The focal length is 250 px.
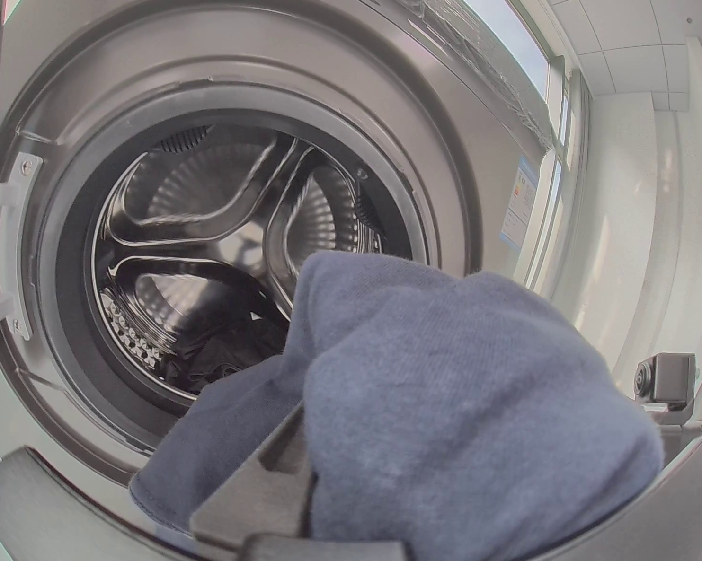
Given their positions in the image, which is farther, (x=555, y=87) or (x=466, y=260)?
(x=555, y=87)

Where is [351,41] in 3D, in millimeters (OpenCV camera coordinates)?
(-1, -174, 131)

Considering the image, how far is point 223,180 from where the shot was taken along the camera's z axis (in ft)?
1.21

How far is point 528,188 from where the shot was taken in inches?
10.27

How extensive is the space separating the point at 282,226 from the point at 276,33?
33.0 centimetres

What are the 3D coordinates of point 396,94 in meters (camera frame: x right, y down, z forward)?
(0.036, -0.146, 0.159)

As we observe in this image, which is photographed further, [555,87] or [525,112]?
[555,87]

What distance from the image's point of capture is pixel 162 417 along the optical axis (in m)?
0.18

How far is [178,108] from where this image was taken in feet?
0.35

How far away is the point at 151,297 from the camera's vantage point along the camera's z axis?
37.9 centimetres

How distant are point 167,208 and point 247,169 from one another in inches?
6.05

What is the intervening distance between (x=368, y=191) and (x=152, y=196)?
37.8 centimetres

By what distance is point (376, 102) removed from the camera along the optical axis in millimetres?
157

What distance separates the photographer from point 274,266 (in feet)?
1.45

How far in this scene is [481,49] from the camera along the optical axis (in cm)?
16.4

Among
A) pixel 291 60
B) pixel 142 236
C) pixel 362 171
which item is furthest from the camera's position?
pixel 142 236

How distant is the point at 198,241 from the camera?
37.6cm

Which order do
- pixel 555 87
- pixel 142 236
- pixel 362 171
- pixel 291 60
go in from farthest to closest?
pixel 555 87
pixel 142 236
pixel 362 171
pixel 291 60

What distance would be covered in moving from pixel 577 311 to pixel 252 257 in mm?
2352

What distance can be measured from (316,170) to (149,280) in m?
0.37

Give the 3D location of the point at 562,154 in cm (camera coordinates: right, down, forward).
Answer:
(180.4, -102.4, 149.1)

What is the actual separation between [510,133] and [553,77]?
264.9cm

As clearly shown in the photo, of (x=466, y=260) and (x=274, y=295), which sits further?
(x=274, y=295)
